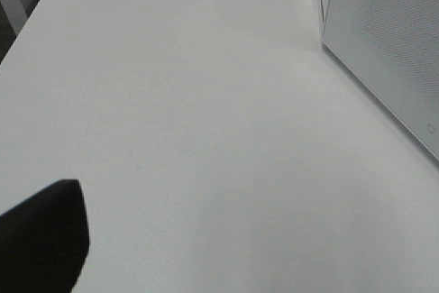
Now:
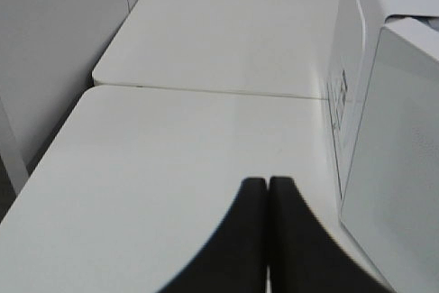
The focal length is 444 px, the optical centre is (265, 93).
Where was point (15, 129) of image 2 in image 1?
out of view
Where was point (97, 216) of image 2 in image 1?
[99, 47]
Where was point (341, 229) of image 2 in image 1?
[323, 51]
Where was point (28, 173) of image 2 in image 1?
[27, 15]
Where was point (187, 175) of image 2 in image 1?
[180, 14]
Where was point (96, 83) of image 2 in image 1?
out of view
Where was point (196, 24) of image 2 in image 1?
out of view
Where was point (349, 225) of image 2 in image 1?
[331, 47]
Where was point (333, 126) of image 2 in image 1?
out of view
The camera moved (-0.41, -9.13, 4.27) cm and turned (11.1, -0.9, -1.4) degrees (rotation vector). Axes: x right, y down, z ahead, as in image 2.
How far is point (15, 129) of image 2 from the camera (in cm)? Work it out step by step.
Match in image 1: out of view, so can't triangulate
Depth by eye ≈ 53.7 cm
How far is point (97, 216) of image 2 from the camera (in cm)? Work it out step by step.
Match in image 1: (99, 47)
Lens distortion: small
With the camera's turn undone = (99, 47) rotated by (-11.1, 0.9, 1.4) degrees = (107, 129)
Disparity in y = 129 - 216 = -87 px
Pixels from centre = 129 - 93 = 36 px
Depth = (focal length * move down - pixels from centre * move ahead) / disparity = (444 * (-9.13) - 36 * 4.27) / (-87) = (-4053.72 - 153.72) / (-87) = -4207.44 / (-87) = 48.4 cm
